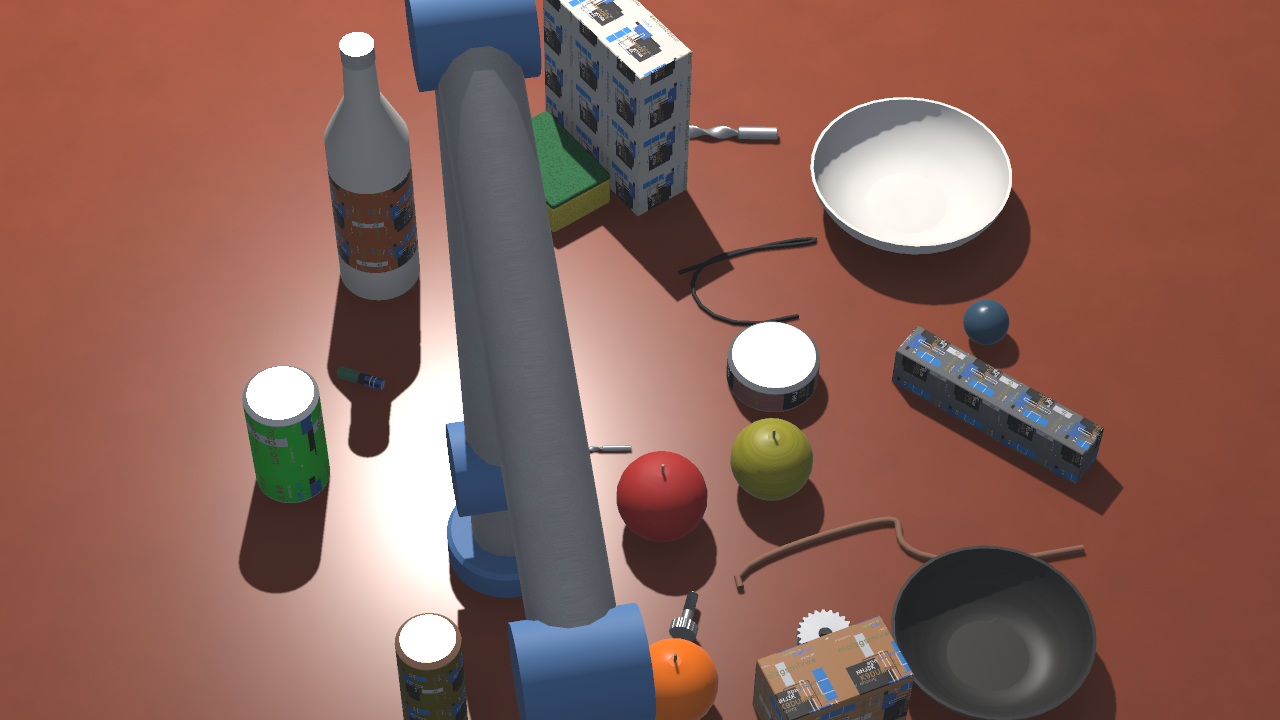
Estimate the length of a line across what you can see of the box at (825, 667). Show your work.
True span ≈ 12.5 cm
Opposite edges: (756, 667), (909, 667)
Span in the image = 909 − 756 = 153 px
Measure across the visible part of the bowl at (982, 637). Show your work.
True span ≈ 16.0 cm
Opposite edges: (912, 671), (1079, 593)
Span in the image = √((1079 − 912)² + (671 − 593)²) = 184 px
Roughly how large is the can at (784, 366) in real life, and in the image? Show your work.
True span ≈ 8.3 cm
Opposite edges: (727, 363), (818, 369)
Span in the image = √((818 − 727)² + (369 − 363)²) = 91 px
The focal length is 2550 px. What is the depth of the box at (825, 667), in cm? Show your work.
Distance = focal length × true span ÷ span in the image = 2550 × 12.5 ÷ 153 = 208.3 cm
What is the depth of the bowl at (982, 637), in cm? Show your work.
Distance = focal length × true span ÷ span in the image = 2550 × 16.0 ÷ 184 = 221.7 cm
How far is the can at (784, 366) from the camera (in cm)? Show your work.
Distance = focal length × true span ÷ span in the image = 2550 × 8.3 ÷ 91 = 232.6 cm
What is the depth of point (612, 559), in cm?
224.0
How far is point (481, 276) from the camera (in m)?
1.762
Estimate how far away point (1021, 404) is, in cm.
229.3
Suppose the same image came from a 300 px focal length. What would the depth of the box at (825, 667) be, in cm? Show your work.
Distance = focal length × true span ÷ span in the image = 300 × 12.5 ÷ 153 = 24.5 cm
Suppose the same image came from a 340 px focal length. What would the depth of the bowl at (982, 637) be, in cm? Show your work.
Distance = focal length × true span ÷ span in the image = 340 × 16.0 ÷ 184 = 29.6 cm
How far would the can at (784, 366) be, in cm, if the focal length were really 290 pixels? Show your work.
Distance = focal length × true span ÷ span in the image = 290 × 8.3 ÷ 91 = 26.5 cm
